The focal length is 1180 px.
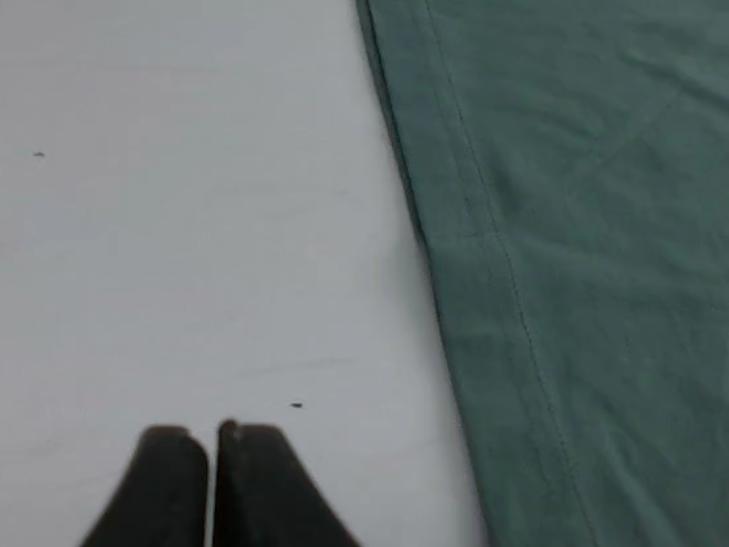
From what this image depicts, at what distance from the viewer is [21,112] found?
366 millimetres

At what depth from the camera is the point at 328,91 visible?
385mm

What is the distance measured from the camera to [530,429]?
0.29 m

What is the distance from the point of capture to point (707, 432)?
293mm

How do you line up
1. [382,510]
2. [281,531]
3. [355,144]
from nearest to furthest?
[281,531] → [382,510] → [355,144]

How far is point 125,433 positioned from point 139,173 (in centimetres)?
9.7

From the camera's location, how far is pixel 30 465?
27.0 cm

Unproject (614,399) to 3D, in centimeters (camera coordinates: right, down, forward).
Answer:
(5.9, 3.0, 29.7)

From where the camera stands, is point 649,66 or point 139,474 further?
point 649,66

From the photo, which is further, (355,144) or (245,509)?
(355,144)

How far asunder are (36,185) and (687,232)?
0.18m

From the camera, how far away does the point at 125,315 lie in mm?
306

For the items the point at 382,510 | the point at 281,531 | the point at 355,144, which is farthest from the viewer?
the point at 355,144

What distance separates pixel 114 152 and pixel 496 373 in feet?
0.44

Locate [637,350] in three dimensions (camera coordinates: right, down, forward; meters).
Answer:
(0.067, 0.019, 0.311)

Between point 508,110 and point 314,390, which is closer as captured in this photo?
point 314,390

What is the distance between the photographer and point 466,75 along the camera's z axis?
394 mm

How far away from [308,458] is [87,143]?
5.26 inches

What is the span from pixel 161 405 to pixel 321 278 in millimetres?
60

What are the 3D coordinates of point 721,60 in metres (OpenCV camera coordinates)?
(0.116, -0.070, 0.409)

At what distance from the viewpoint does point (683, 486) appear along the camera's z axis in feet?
0.92

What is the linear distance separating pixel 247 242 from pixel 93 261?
43 mm

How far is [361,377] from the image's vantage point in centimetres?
29.9
